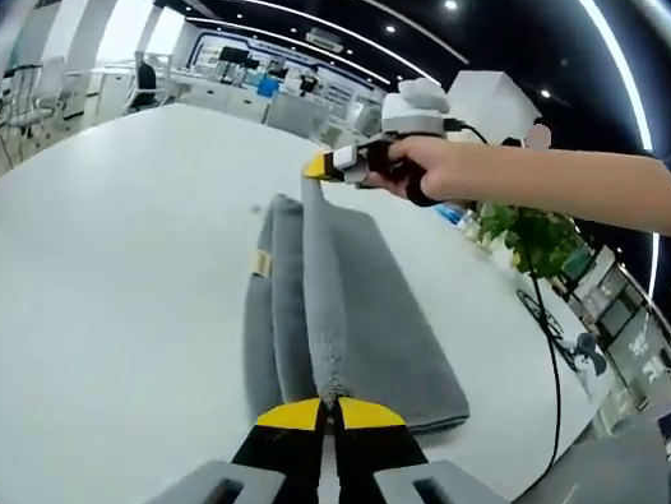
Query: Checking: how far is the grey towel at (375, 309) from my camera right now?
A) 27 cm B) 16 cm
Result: A
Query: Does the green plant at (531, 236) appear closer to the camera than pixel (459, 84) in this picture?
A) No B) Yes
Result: B
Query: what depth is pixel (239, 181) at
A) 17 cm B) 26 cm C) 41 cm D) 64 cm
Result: C
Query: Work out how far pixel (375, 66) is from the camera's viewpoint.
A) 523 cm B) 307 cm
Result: A
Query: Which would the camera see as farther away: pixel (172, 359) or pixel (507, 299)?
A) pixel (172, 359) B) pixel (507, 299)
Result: B
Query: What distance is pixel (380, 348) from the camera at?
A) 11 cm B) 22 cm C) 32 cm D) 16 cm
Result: B
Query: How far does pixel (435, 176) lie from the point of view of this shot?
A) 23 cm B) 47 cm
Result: A
